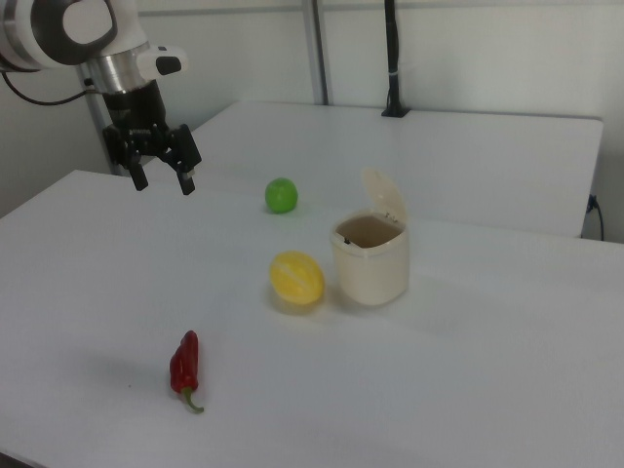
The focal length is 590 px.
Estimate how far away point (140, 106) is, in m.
0.80
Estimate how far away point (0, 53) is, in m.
0.69
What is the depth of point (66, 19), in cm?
65.5
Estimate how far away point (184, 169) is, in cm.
84.5
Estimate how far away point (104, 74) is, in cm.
76.1
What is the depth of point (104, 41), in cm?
71.1
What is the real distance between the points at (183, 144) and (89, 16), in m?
0.20
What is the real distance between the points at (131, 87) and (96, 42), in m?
0.10
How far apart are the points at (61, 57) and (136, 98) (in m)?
0.13
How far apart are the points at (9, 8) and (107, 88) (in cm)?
14.9
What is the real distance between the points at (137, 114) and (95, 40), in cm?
12.9
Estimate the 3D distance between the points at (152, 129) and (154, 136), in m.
0.01
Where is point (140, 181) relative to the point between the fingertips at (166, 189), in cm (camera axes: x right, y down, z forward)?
-4.2, -1.3, 1.2
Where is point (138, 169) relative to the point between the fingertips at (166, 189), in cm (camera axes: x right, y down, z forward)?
-4.3, -3.2, 0.6
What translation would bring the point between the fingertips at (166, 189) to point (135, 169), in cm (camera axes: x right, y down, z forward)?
-4.7, -3.1, -0.2
